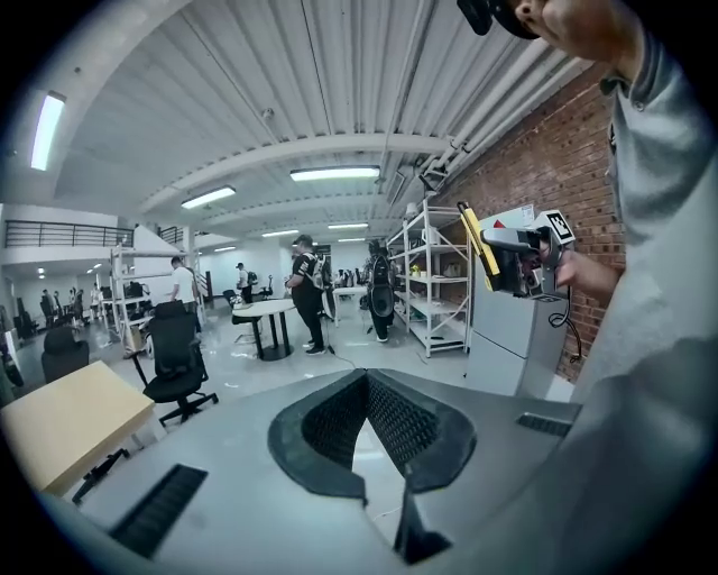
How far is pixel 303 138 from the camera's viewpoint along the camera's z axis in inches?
65.00

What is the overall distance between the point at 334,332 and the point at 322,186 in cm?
293.2

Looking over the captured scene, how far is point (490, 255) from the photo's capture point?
0.22m

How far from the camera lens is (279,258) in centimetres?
516.1

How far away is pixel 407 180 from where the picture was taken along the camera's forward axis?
2527mm

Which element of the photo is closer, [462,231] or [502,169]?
[502,169]

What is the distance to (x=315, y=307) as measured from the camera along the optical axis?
2.25m

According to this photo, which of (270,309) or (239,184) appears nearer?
(270,309)

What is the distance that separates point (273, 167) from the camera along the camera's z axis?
7.127ft

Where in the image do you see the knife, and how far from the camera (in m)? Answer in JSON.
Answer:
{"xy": [479, 242], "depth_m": 0.230}

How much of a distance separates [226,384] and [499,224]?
296.3 centimetres

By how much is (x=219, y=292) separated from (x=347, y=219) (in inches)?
206.82

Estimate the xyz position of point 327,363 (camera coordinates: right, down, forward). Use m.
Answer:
(-0.490, 0.960, 2.141)

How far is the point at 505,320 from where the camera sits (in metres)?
0.89

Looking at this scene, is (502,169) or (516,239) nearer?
(516,239)

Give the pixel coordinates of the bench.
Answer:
(63, 421)

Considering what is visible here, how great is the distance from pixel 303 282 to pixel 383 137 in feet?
6.81

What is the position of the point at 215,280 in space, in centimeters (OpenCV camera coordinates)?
(-530.5, -39.0, 500.1)

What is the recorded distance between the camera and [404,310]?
379.1cm
